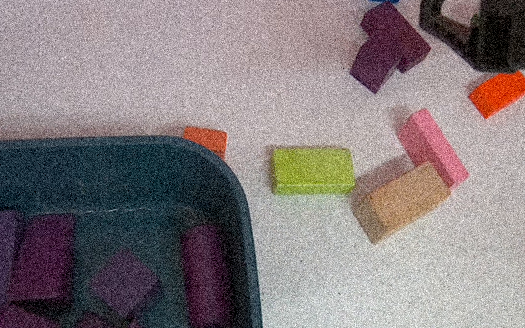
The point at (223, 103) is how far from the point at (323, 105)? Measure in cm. 8.3 centimetres
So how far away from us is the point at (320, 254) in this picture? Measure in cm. 29.6 centimetres
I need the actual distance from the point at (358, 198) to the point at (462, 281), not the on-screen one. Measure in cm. 9.6 centimetres
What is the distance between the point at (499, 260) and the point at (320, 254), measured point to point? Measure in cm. 14.1 centimetres
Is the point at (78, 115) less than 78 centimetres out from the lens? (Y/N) Y
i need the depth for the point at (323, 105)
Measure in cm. 35.6 centimetres
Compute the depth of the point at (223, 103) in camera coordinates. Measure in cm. 34.4 centimetres
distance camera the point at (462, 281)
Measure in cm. 29.9 centimetres
